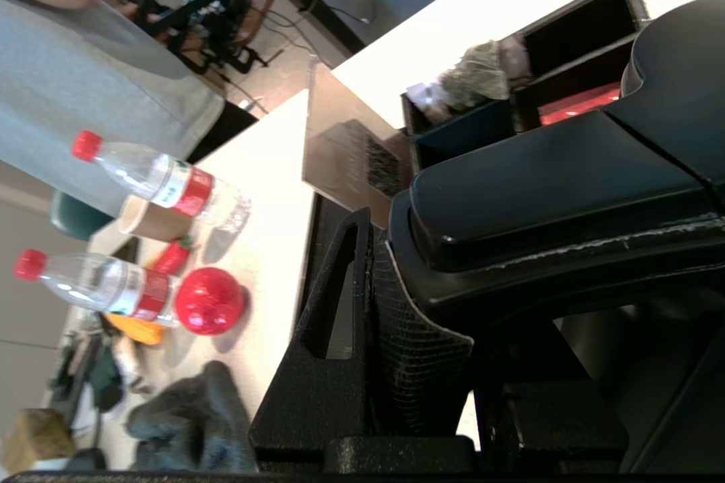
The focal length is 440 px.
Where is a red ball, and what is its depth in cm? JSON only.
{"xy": [211, 300], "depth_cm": 48.9}
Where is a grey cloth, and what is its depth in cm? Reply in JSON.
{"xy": [62, 72], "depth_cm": 73.4}
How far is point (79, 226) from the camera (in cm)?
141.9
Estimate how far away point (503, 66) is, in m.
0.294
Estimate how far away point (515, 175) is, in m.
0.076
